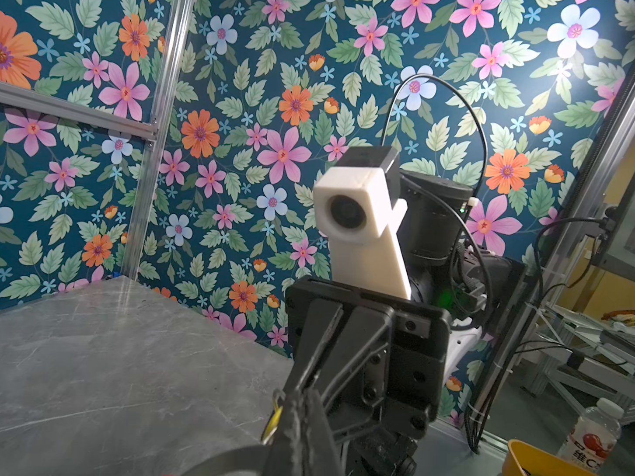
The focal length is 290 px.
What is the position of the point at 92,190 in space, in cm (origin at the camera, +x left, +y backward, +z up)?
(55.1, -69.6, 10.9)

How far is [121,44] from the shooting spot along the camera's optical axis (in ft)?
2.114

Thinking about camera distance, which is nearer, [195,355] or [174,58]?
[195,355]

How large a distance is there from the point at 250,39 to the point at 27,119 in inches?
19.60

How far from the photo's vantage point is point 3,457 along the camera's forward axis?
35.0 cm

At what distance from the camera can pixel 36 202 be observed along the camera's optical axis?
1.913 feet

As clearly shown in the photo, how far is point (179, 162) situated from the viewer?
0.817 metres

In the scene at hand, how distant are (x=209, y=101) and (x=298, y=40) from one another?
0.897 ft

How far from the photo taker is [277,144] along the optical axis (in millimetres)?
751

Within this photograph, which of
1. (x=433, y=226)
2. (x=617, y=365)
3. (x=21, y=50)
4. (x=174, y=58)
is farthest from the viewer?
(x=174, y=58)

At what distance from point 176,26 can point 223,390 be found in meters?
0.835

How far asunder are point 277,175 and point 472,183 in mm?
463

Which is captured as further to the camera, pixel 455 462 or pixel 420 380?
pixel 455 462

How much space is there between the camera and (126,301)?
2.370 feet

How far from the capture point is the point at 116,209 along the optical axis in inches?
30.56

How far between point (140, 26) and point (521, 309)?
1.047 meters

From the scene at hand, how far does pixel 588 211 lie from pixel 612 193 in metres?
0.067

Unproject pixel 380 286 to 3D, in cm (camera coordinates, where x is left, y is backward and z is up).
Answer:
(-4.0, -18.9, -2.9)

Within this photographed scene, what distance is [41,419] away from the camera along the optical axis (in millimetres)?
406

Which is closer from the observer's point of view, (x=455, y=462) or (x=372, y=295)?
(x=372, y=295)

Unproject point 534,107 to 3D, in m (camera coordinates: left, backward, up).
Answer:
(-0.447, -0.629, 0.251)

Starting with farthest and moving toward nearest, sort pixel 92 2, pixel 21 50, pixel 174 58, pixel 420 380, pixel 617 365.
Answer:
pixel 174 58 > pixel 617 365 > pixel 92 2 > pixel 21 50 > pixel 420 380

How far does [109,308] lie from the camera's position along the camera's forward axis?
0.678 m
